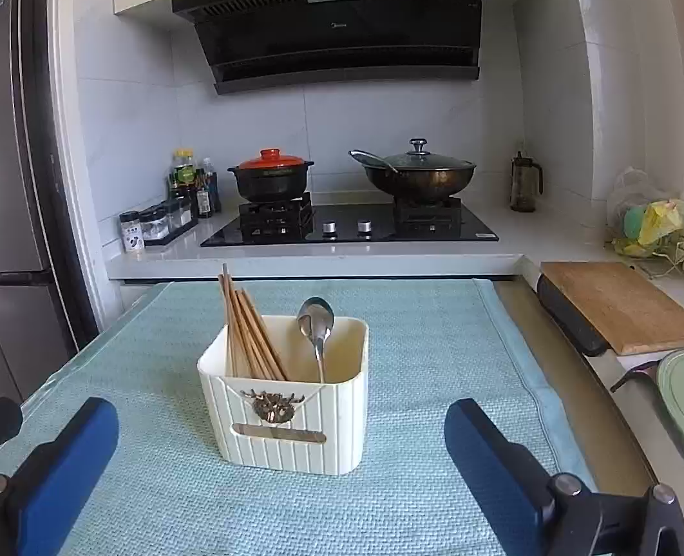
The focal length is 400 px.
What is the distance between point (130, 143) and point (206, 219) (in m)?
0.37

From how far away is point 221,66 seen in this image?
3.688 ft

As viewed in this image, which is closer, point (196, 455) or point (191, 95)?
point (196, 455)

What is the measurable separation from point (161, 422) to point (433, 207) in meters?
0.84

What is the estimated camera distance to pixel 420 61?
1119 mm

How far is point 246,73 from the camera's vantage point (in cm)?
116.0

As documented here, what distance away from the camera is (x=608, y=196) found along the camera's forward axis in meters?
0.81

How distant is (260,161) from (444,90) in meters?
0.69

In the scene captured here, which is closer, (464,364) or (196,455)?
(196,455)

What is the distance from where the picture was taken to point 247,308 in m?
0.45

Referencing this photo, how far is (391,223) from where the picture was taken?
1080 mm

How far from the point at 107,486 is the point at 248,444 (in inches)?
6.82

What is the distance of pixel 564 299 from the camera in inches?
23.34

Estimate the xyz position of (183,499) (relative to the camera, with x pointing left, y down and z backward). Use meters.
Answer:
(0.155, 0.230, -0.337)

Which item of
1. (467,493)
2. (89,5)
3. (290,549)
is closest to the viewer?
(290,549)

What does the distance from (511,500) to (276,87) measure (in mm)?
1401

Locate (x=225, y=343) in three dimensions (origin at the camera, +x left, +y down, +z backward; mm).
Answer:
(129, 74, -426)

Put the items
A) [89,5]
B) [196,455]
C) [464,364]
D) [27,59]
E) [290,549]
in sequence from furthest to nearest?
[89,5]
[27,59]
[464,364]
[196,455]
[290,549]

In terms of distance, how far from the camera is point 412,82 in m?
1.22

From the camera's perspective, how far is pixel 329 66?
1152 millimetres

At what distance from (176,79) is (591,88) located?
135.5 centimetres

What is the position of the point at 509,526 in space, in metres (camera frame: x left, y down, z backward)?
(-0.045, 0.061, -0.078)

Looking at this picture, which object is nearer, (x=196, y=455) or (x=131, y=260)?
(x=196, y=455)
